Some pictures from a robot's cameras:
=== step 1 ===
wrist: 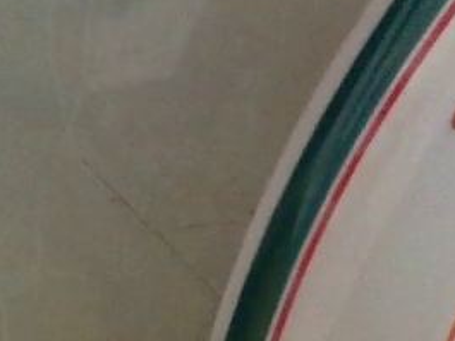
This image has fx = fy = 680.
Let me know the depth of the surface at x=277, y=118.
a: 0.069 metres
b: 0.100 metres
a
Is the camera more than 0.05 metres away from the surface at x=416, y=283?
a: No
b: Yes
b
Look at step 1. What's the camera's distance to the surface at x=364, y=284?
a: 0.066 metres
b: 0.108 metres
a
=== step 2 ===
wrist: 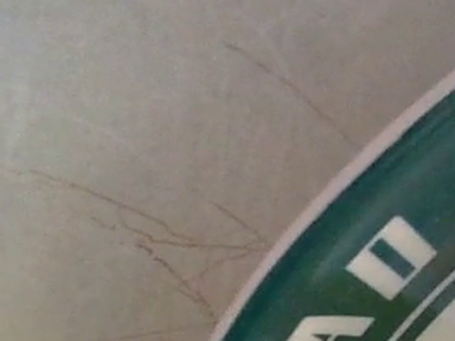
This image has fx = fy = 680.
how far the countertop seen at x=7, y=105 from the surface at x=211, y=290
0.030 metres
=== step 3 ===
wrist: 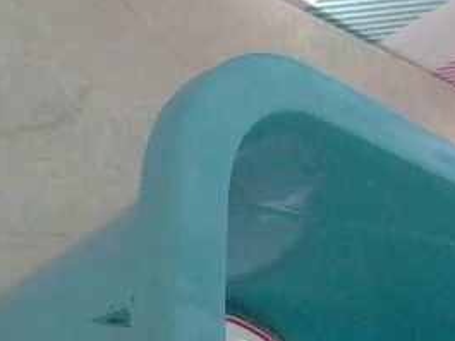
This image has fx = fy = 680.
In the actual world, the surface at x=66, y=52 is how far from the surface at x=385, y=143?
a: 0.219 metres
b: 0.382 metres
a
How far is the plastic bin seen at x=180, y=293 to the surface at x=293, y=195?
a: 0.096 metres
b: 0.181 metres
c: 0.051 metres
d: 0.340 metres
a
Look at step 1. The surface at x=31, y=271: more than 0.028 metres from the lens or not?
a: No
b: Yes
b
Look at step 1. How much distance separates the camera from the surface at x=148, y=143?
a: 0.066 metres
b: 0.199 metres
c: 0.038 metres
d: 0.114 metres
a
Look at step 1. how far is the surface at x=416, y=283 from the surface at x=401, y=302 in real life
0.003 metres
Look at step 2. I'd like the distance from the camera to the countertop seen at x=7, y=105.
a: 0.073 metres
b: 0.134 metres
a
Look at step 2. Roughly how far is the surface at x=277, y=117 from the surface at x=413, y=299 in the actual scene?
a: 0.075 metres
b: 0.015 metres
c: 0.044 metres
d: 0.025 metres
d
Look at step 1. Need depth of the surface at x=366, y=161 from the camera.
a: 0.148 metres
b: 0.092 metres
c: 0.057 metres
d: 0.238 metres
c
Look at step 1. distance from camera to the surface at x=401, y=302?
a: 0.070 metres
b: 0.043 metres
a
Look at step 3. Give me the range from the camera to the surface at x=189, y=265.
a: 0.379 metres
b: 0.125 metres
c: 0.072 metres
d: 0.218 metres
b
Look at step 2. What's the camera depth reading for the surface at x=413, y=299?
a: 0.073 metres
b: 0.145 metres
a
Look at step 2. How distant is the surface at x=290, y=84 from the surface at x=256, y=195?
0.013 metres
